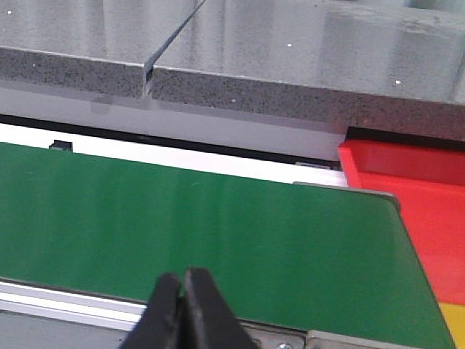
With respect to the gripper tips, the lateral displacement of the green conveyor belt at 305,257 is 0.072 meters to the right.
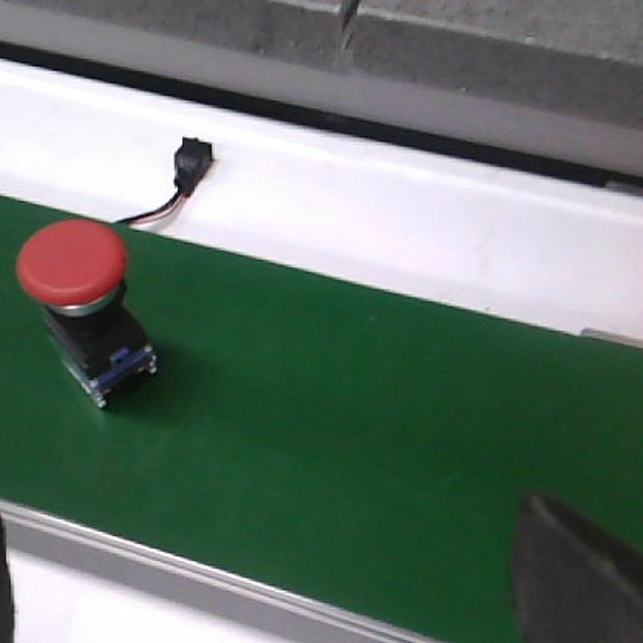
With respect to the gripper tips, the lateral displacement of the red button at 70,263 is 0.064 meters to the left.
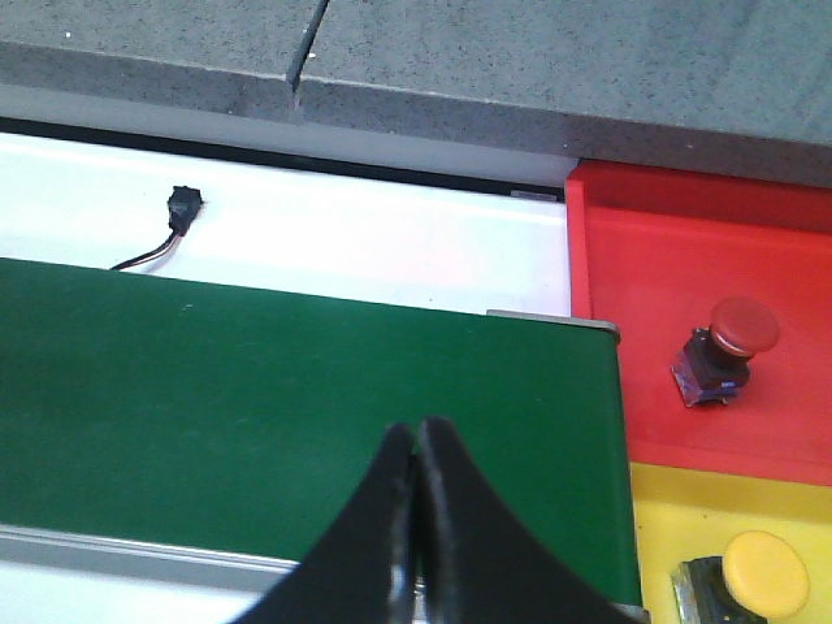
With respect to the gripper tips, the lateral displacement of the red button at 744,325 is 0.185 meters to the right.
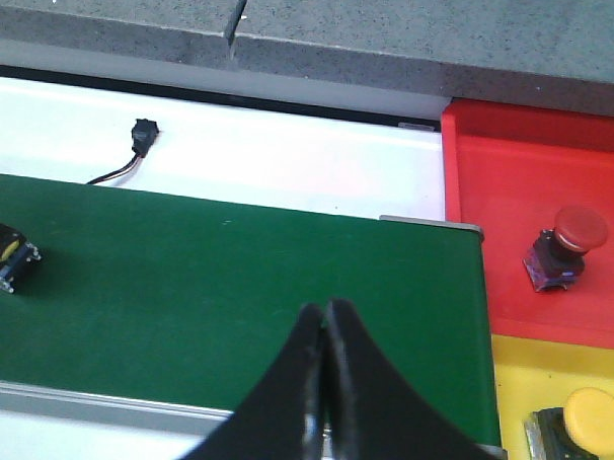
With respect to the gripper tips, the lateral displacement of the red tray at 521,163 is 0.198 meters to the right.
